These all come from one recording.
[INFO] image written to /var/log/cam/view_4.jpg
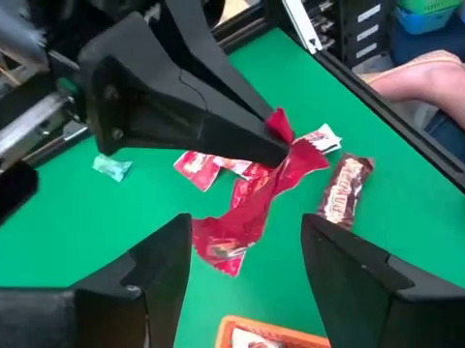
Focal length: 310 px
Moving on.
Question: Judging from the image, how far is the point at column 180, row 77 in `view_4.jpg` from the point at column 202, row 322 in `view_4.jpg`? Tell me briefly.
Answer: Around 11.8 inches.

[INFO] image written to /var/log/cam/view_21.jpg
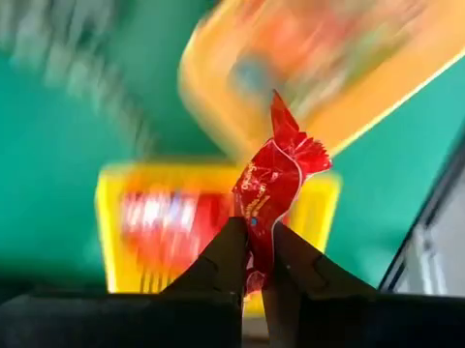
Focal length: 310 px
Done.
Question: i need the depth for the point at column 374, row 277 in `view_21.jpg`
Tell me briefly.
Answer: 12.7 inches or so.

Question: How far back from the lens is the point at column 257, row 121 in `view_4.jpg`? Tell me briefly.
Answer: 4.9 inches or so.

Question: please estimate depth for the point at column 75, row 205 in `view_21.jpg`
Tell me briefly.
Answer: 9.8 inches.

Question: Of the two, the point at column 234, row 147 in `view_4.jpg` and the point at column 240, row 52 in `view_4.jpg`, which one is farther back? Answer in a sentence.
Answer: My answer is the point at column 240, row 52 in `view_4.jpg`.

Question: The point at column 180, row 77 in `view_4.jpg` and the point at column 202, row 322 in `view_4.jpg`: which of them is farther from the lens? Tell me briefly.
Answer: The point at column 202, row 322 in `view_4.jpg`, I'd say.

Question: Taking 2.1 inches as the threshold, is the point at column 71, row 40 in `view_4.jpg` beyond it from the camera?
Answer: Yes

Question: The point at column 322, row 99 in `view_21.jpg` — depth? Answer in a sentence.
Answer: The depth is 8.3 inches.

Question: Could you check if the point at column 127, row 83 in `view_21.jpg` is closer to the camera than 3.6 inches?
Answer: No

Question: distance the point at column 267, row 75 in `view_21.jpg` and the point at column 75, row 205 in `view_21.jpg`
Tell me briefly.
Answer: Around 7.2 inches.

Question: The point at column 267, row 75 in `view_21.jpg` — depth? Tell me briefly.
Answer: 8.3 inches or so.

